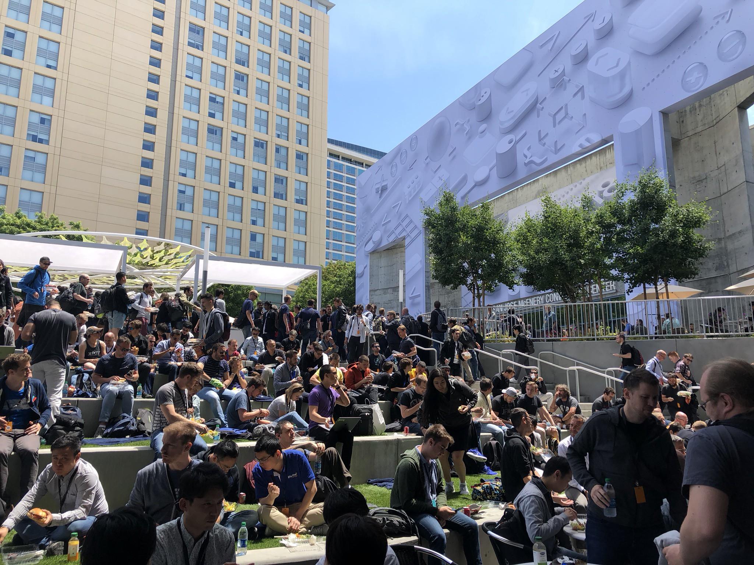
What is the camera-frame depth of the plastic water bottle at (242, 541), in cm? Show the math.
Edge pixels: (243, 521), (241, 556)
True size across the view ≈ 28.9 cm
Size in the image = sqrt((243 - 241)^2 + (556 - 521)^2) = 35 px
Focal length ≈ 540 px
Distance from the camera = focal length * true size / size in the image = 540 * 28.9 / 35 = 445.9 cm
